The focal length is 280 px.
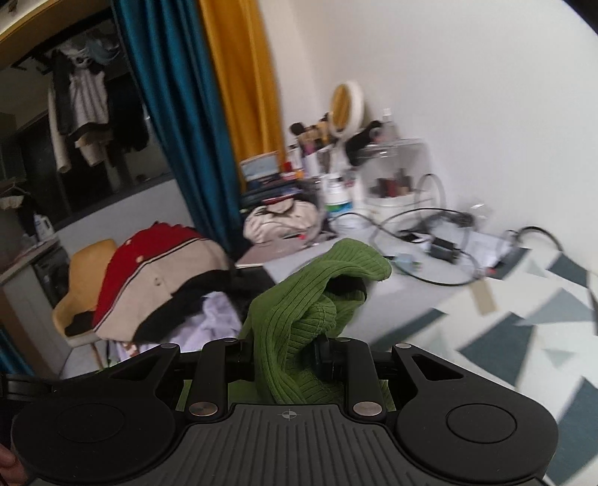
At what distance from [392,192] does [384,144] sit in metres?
0.143

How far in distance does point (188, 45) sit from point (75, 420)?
149.4 centimetres

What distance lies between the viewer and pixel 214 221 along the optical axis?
1.286 meters

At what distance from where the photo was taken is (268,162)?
4.147 ft

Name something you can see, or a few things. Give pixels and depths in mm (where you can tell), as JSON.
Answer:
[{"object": "patterned cover", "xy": [523, 337], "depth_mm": 298}, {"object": "round mirror", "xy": [346, 107]}, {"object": "cluttered tabletop", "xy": [430, 295], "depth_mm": 448}, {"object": "sweater", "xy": [299, 322], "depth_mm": 113}]

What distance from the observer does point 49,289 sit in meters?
1.954

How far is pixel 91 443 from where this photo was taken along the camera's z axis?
0.126 ft

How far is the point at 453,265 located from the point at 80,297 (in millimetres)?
2112

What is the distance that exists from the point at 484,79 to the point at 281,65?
3.596ft

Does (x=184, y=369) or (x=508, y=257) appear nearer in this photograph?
(x=184, y=369)

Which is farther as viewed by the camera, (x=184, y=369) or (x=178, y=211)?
(x=178, y=211)

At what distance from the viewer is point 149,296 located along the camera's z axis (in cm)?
84.2

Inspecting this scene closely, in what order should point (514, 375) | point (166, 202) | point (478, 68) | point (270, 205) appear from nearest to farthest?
point (514, 375) → point (478, 68) → point (270, 205) → point (166, 202)

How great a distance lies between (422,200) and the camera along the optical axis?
0.674 m

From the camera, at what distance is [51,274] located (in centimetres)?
203.5

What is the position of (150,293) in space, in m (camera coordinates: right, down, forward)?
(-0.435, 0.097, 0.847)

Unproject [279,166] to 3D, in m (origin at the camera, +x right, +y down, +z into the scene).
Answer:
(-0.024, -0.461, 1.288)

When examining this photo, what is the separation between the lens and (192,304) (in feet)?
2.937
